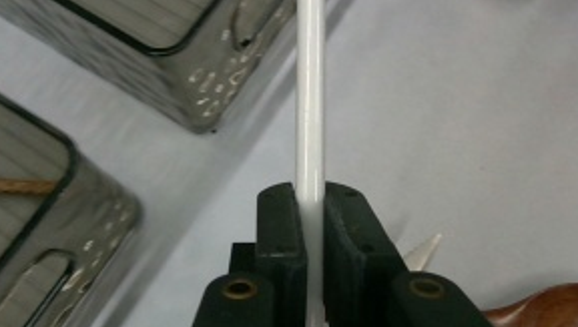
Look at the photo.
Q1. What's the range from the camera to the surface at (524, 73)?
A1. 231 millimeters.

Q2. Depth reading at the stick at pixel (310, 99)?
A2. 113 millimeters.

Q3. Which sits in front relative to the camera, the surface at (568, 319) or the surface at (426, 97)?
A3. The surface at (568, 319).

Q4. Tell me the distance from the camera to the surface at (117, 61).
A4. 180 millimeters.

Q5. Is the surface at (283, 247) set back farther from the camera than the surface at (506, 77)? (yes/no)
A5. No.

